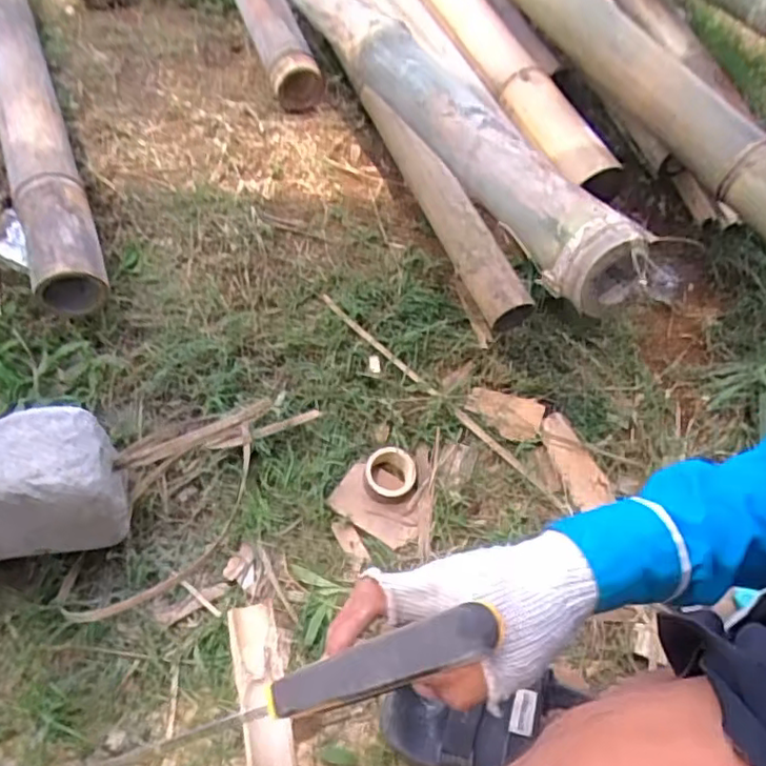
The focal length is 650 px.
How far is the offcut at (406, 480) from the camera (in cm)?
71.5
